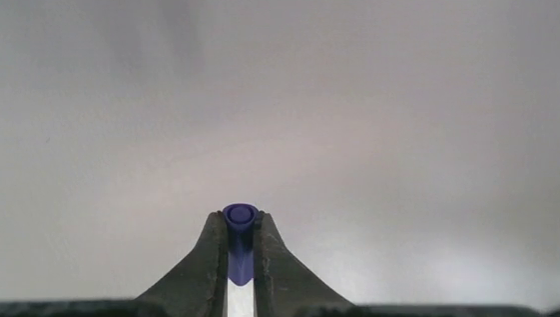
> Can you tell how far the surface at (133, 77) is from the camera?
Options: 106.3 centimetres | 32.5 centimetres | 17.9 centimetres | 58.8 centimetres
17.9 centimetres
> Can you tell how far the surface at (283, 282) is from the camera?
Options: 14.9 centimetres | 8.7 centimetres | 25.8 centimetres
8.7 centimetres
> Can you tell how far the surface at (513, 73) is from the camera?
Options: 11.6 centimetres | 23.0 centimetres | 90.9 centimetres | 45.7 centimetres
23.0 centimetres
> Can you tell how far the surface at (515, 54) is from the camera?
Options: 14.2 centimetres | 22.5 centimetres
22.5 centimetres
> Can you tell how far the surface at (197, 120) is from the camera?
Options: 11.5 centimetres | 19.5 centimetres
19.5 centimetres
